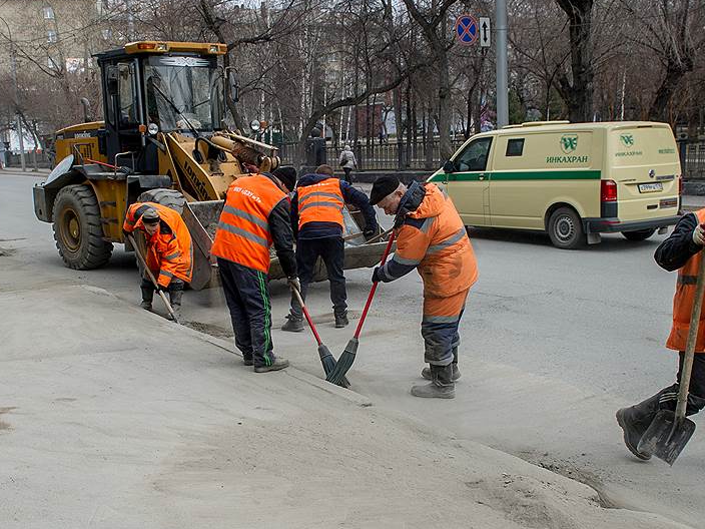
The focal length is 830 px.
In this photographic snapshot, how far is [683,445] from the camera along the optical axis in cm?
462

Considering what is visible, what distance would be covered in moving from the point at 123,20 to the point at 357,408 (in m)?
28.5

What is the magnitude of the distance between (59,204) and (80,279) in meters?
1.60

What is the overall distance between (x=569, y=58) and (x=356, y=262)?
75.8 ft

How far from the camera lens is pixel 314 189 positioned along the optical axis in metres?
8.47

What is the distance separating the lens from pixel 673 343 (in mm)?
4676

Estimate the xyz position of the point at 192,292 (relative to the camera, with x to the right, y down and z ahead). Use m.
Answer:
(-2.06, 0.35, 10.60)

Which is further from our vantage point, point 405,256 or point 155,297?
point 155,297

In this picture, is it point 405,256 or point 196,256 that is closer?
point 405,256

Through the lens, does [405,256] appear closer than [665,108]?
Yes

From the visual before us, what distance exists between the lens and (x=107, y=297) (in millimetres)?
9410

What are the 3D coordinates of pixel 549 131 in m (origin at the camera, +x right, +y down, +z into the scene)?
(3.05, -2.06, 12.97)

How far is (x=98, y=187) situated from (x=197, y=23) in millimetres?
16360

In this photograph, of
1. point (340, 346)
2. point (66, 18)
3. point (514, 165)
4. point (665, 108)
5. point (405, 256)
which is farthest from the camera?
point (66, 18)

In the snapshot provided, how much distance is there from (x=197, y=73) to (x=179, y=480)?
8.91m

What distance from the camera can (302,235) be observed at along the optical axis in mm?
8504

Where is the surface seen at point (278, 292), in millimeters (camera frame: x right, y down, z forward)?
(-925, 346, 10373)

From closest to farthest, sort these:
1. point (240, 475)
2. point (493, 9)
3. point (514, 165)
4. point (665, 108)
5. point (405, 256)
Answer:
1. point (240, 475)
2. point (405, 256)
3. point (514, 165)
4. point (665, 108)
5. point (493, 9)

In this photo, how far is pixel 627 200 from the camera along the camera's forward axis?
1244cm

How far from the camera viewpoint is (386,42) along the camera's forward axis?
28988mm

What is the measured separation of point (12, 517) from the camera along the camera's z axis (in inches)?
142

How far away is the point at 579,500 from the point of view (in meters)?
4.13

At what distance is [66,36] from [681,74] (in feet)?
145
